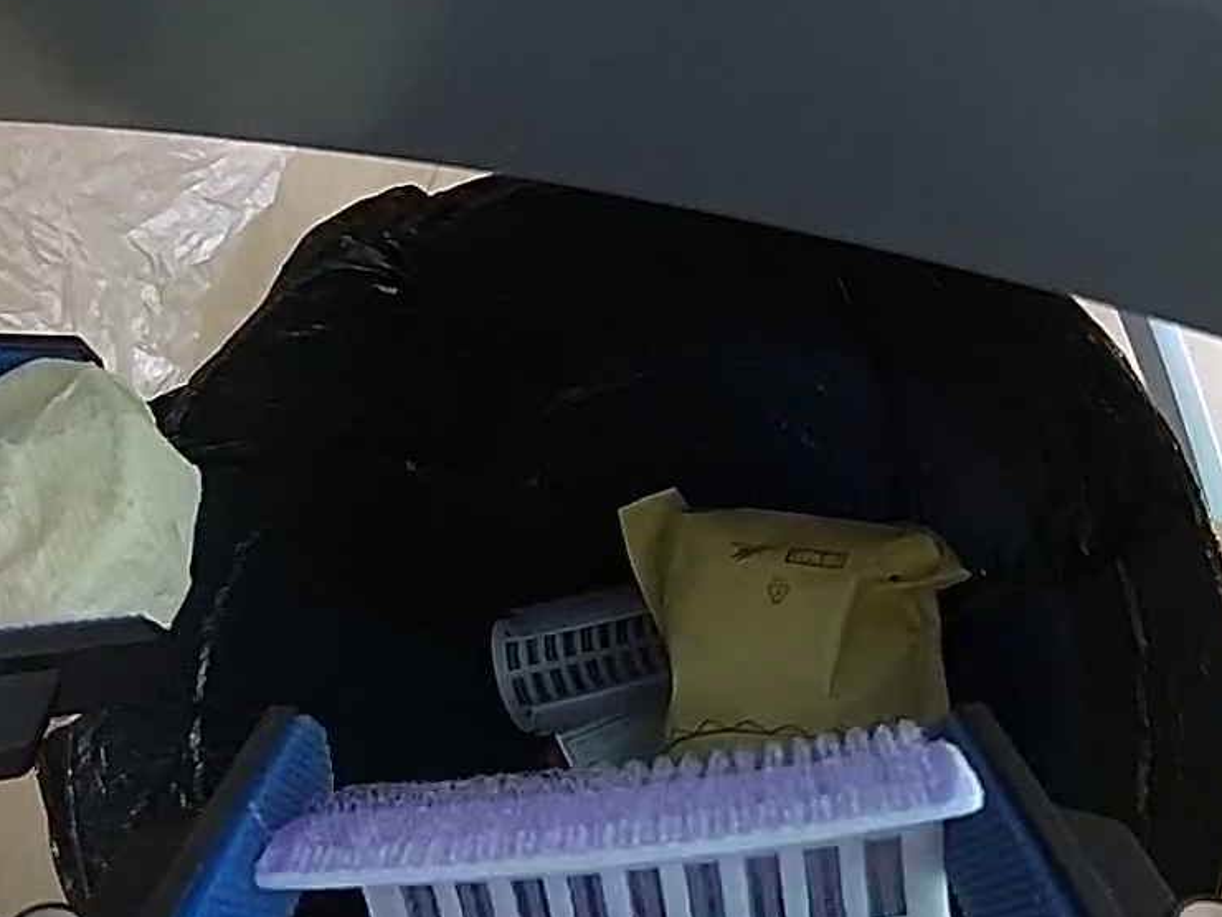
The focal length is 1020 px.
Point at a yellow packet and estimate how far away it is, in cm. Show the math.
Location: (796, 622)
Opposite edges: (658, 622), (942, 589)
Size in the image = √((942 − 658)² + (622 − 589)²) = 286 px
Real size ≈ 7.4 cm
Distance = focal length × real size ÷ size in the image = 1020 × 7.4 ÷ 286 = 26.4 cm
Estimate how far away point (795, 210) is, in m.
0.075
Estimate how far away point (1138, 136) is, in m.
0.052
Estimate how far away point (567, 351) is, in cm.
25.8
